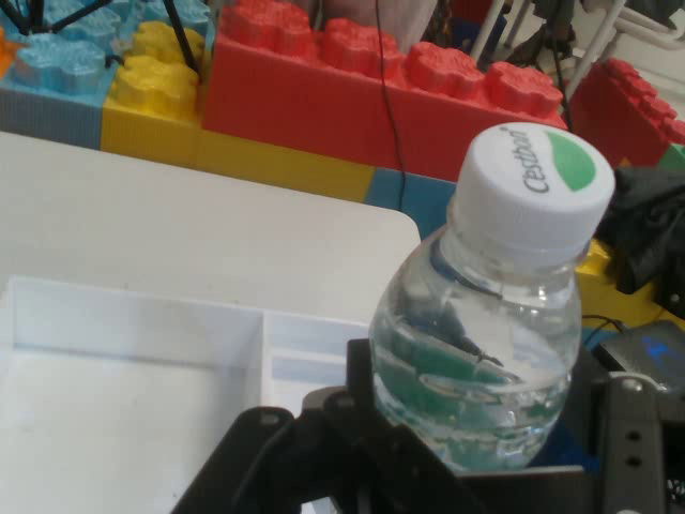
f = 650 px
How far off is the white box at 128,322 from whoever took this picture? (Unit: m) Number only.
0.532
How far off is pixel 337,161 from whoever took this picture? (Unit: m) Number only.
1.114
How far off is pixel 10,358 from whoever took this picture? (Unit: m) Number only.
0.520
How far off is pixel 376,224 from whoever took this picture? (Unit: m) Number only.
0.827
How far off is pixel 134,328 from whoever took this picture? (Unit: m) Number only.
0.536
